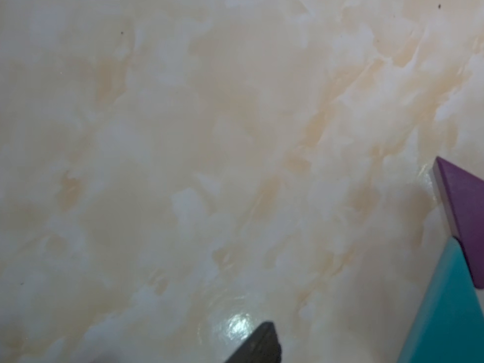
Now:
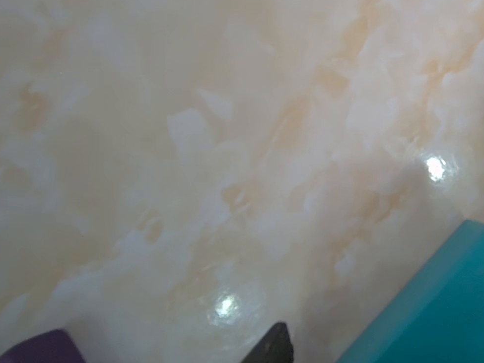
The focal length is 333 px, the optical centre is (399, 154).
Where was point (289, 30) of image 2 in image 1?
[264, 124]
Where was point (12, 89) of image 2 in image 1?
[55, 176]
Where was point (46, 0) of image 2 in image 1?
[80, 105]
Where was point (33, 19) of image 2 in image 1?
[71, 120]
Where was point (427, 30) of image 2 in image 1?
[371, 122]
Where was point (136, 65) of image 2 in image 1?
[148, 155]
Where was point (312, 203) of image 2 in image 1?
[281, 261]
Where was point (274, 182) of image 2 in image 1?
[253, 245]
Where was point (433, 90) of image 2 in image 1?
[376, 170]
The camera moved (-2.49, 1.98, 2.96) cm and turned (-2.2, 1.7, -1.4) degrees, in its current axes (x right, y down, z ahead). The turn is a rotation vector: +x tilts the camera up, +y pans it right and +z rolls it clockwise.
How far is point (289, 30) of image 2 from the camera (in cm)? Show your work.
Same point in image 1: (264, 124)
Lens distortion: small, but non-square pixels can throw off triangulation
Depth ≈ 11.1 cm
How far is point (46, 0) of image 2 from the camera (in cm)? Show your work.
Same point in image 1: (80, 105)
Lens distortion: small, but non-square pixels can throw off triangulation
Depth ≈ 11.4 cm
